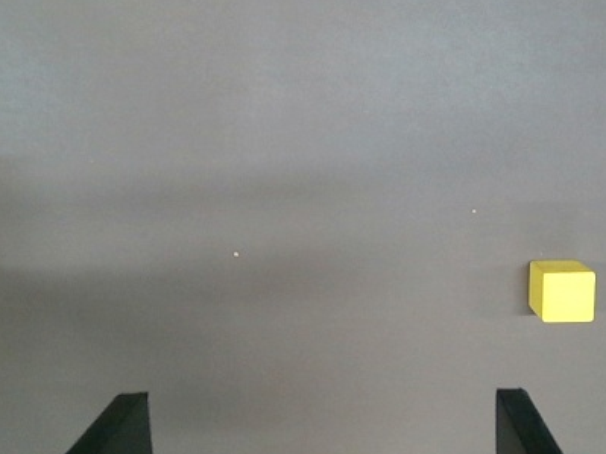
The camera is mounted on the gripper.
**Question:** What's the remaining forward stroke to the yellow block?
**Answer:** The yellow block is 38.7 cm ahead.

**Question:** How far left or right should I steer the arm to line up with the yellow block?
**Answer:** It comes to 20.5 cm to the right.

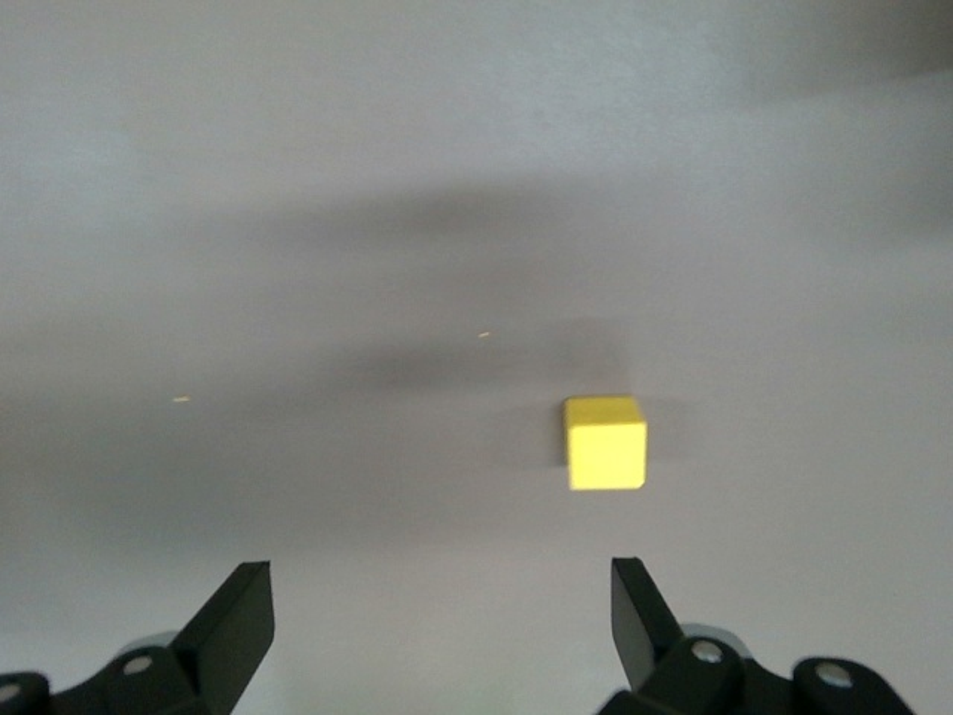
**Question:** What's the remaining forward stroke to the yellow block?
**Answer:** The yellow block is 22.4 cm ahead.

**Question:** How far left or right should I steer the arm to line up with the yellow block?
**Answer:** It comes to 9.8 cm to the right.

